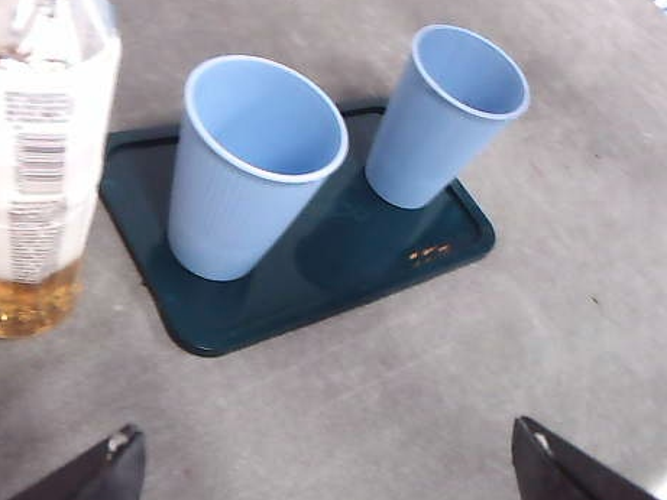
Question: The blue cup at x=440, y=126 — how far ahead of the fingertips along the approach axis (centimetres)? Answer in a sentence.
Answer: The approach depth from the fingertips to the blue cup at x=440, y=126 is about 31.7 centimetres.

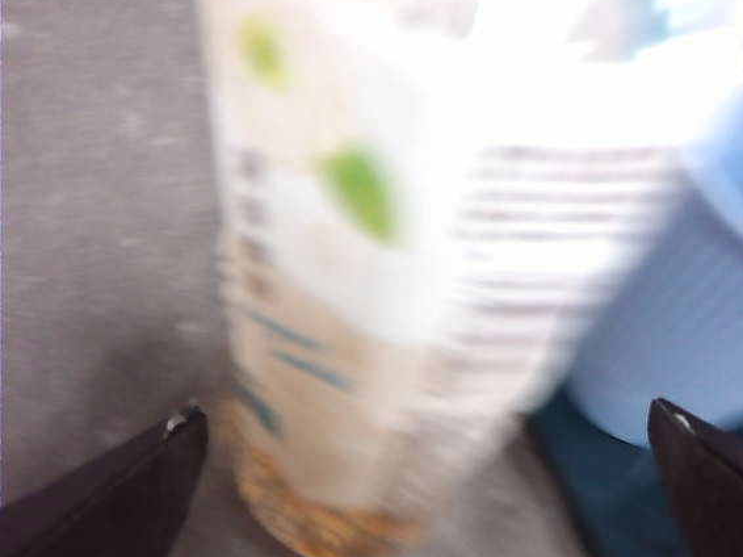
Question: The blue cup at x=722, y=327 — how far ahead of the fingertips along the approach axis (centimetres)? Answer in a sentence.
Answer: The approach depth from the fingertips to the blue cup at x=722, y=327 is about 3.3 centimetres.

